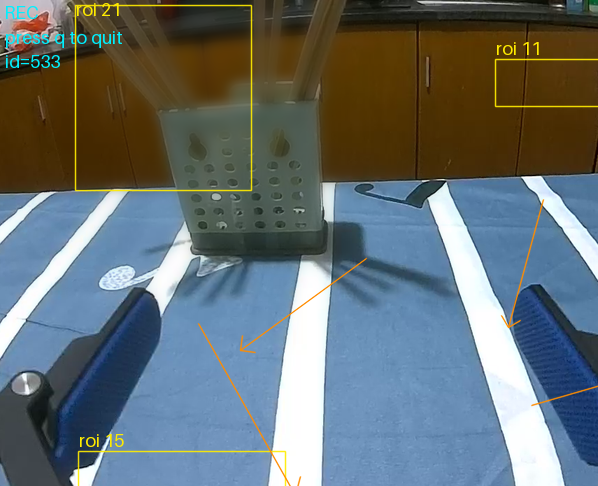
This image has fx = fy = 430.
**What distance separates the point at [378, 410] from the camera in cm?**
25.2 centimeters.

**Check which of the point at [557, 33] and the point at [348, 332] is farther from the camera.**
The point at [557, 33].

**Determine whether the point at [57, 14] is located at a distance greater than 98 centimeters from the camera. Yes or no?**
Yes.

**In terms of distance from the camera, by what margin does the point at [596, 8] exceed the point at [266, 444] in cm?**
116.9 centimeters.

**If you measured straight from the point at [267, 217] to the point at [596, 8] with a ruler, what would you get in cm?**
201.0 centimeters.

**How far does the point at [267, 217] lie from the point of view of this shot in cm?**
38.7 centimeters.

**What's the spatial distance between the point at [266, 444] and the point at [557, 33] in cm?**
165.9 centimeters.

